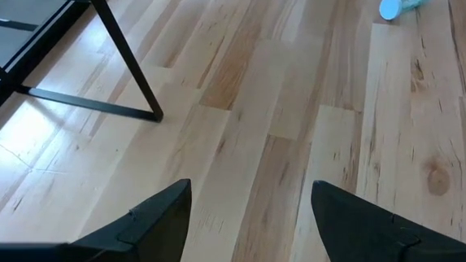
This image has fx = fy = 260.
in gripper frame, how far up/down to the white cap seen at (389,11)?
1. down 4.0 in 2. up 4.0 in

2. up 4.0 in

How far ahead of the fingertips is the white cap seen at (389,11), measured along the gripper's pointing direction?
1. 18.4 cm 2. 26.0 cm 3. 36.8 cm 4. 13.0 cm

2. 26.0 cm

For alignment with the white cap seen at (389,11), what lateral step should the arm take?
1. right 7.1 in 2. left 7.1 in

1. right 7.1 in

